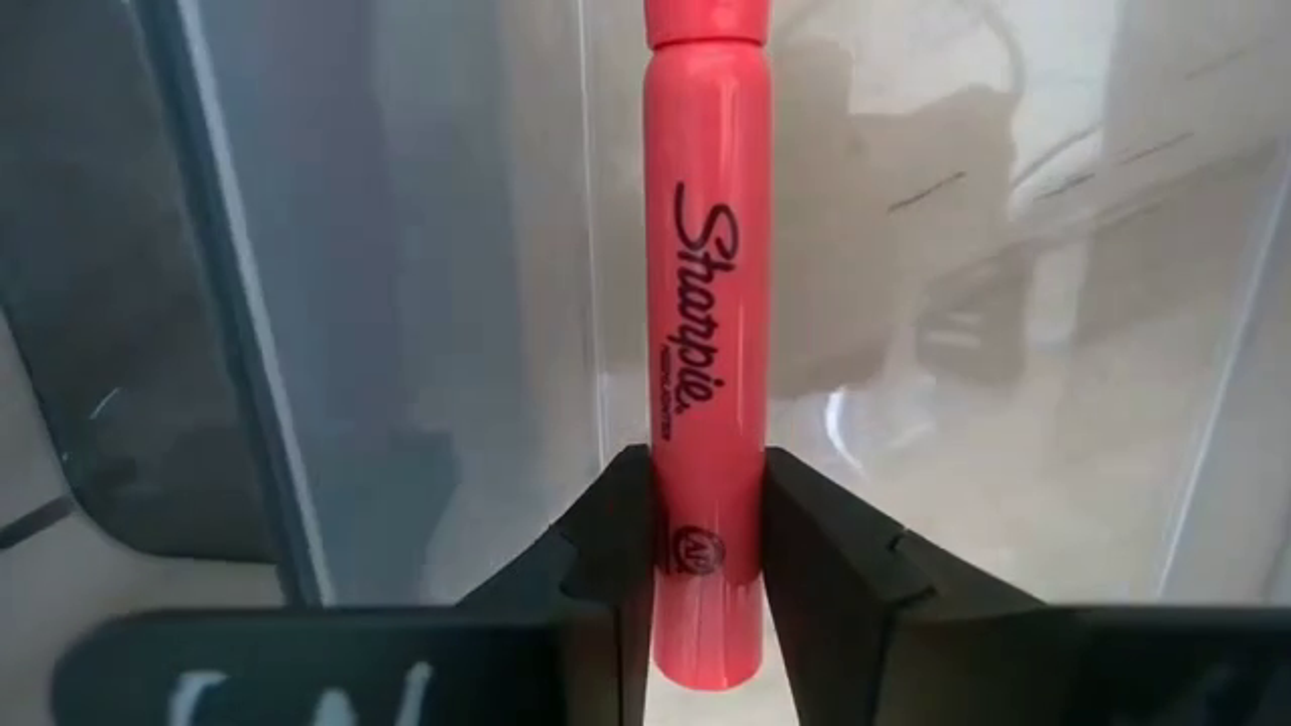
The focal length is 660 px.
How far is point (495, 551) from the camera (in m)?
0.156
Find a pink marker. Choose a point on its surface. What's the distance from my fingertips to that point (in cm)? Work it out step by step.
Where the fingertips would meet: at (711, 483), depth ≈ 11.0 cm
Pink marker: at (707, 303), depth ≈ 8.7 cm
Forward = object depth − fingertip depth = 8.7 − 11.0 = -2.3 cm
Right of the fingertips ≈ -0.3 cm
Down from the fingertips ≈ -2.8 cm
Straight-line distance = √(forward² + right² + down²) = √((-2.3)² + (-0.3)² + (-2.8)²) = 3.6 cm
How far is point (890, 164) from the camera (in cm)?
11.6
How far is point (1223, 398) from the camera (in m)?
0.123
